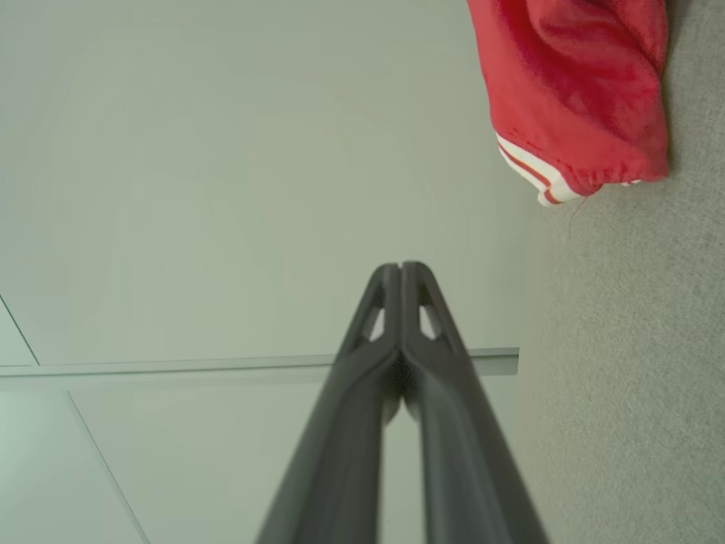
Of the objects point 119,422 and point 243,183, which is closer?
point 243,183

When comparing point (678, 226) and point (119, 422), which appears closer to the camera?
point (678, 226)

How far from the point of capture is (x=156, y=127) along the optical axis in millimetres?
473

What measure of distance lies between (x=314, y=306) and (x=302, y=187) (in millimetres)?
148

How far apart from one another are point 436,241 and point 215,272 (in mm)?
250

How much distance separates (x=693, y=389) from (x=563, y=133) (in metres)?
0.12

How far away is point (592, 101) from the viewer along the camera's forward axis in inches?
7.70

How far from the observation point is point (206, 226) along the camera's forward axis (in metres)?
0.53

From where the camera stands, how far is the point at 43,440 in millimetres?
726

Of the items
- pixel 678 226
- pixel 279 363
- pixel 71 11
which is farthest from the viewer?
pixel 279 363

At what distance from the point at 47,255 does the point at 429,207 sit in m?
0.43

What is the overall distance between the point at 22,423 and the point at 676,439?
803mm

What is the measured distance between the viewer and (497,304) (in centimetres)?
56.4

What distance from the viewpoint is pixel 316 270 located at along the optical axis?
0.55m

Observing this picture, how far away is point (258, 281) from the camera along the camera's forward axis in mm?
562

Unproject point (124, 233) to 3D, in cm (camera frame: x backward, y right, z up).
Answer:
(-53.8, -25.7, 4.2)

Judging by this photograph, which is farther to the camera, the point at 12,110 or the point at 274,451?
the point at 274,451

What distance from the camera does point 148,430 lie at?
702mm

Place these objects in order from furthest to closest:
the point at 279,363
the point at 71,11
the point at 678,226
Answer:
the point at 279,363, the point at 71,11, the point at 678,226

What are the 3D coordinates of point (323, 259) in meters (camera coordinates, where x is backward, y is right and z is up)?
(-0.542, -0.042, 0.015)

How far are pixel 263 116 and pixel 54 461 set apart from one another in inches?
24.68

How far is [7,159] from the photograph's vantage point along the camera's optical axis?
499mm

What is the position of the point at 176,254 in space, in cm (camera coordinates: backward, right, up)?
(-54.8, -20.4, 2.0)
